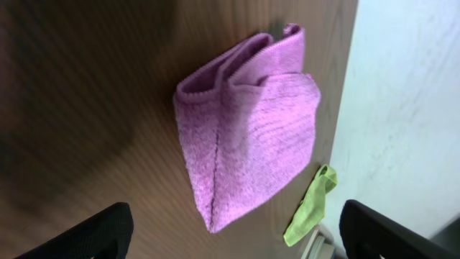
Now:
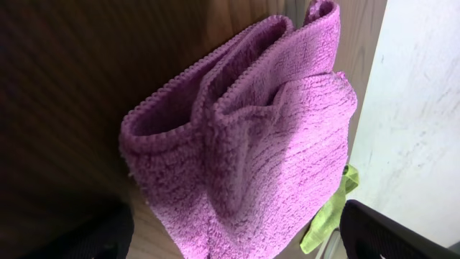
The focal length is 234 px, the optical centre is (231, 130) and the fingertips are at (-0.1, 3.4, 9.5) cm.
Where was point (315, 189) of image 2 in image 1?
[291, 158]
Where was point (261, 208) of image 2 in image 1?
[251, 159]
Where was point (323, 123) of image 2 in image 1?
[294, 107]
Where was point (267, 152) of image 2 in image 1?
[255, 123]
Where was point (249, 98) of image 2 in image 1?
[246, 80]
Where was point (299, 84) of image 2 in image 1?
[277, 78]
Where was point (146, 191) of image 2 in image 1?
[185, 131]
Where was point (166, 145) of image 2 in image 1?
[202, 99]
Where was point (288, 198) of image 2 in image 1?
[270, 162]
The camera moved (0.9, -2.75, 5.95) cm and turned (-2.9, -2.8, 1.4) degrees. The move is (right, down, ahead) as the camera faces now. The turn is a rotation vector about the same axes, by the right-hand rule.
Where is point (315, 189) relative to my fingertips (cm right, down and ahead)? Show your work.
Match in image 1: (291, 158)
Lens distortion: small
Without the rotation = (291, 158) rotated by (2.9, 2.8, -1.4) degrees = (304, 145)
Shift in y = 145 - 189 = -44 px
Pixels from centre = 145 - 130 = 15 px
Depth = (focal length · move down - pixels from centre · move ahead) / shift = (234 · (-2.75) - 15 · 5.95) / (-44) = (-643.5 - 89.25) / (-44) = -732.75 / (-44) = 16.7 cm
Right of the camera = (x - centre x) · depth / focal length = (315 - 231) · 16.7 / 234 = 6.0 cm
Down from the camera = (y - centre y) · depth / focal length = (189 - 130) · 16.7 / 234 = 4.2 cm
From the fingertips = (right, down, depth) - fingertips = (6.0, 4.2, 16.7) - (-0.1, 3.4, 9.5) = (6.1, 0.8, 7.2) cm
Would the fingertips close on that exact spot? no
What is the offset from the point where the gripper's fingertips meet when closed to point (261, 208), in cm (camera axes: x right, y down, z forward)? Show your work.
Match in image 1: (251, 159)
Lens distortion: small
Without the rotation = (251, 159) rotated by (2.9, 2.8, -1.4) degrees = (263, 147)
Shift in y = 147 - 208 = -61 px
Pixels from centre = 147 - 130 = 17 px
Depth = (focal length · move down - pixels from centre · move ahead) / shift = (234 · (-2.75) - 17 · 5.95) / (-61) = (-643.5 - 101.15) / (-61) = -744.65 / (-61) = 12.2 cm
Right of the camera = (x - centre x) · depth / focal length = (261 - 231) · 12.2 / 234 = 1.6 cm
Down from the camera = (y - centre y) · depth / focal length = (208 - 130) · 12.2 / 234 = 4.1 cm
From the fingertips = (right, down, depth) - fingertips = (1.6, 4.1, 12.2) - (-0.1, 3.4, 9.5) = (1.7, 0.7, 2.7) cm
Would the fingertips close on that exact spot? no
